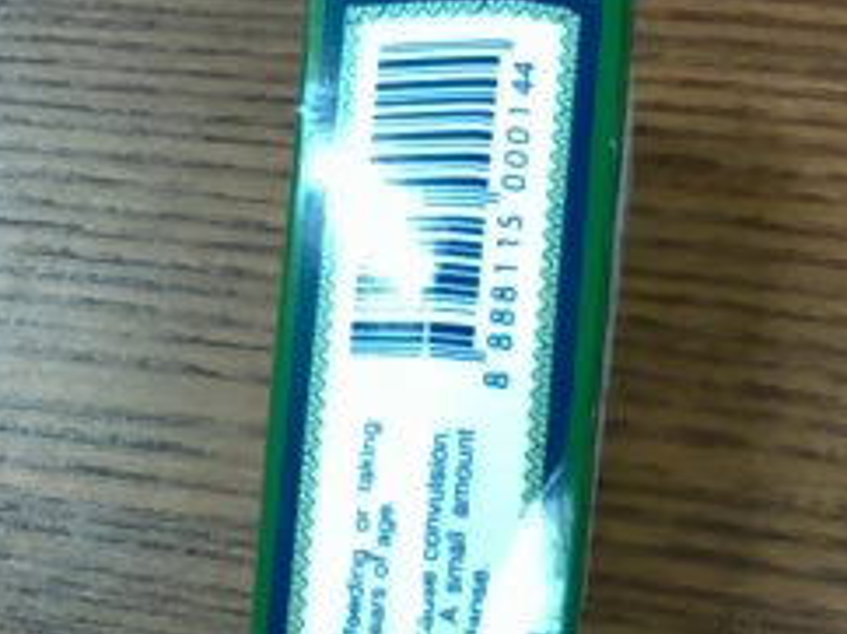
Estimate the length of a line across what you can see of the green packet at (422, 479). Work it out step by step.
True size: about 2.3 cm
Edges: (269, 465), (589, 496)
Size in the image = sqrt((589 - 269)^2 + (496 - 465)^2) = 321 px
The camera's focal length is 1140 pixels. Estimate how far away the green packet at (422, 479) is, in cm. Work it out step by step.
Depth = focal length * true size / size in the image = 1140 * 2.3 / 321 = 8.2 cm
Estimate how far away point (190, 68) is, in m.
0.123
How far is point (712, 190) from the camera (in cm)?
11.4
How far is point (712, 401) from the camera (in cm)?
11.3
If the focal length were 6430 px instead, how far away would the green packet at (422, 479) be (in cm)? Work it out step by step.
Depth = focal length * true size / size in the image = 6430 * 2.3 / 321 = 46.1 cm
